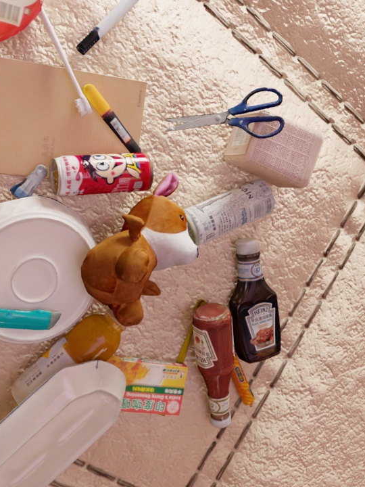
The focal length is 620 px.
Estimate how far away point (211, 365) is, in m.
0.926
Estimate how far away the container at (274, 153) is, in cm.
93.1
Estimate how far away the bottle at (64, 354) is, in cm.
84.7
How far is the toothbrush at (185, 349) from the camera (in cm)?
96.0
